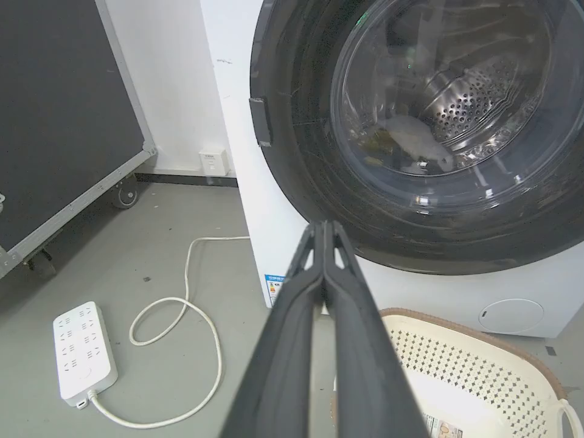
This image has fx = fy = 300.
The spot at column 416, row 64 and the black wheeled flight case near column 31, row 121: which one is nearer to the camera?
The spot at column 416, row 64
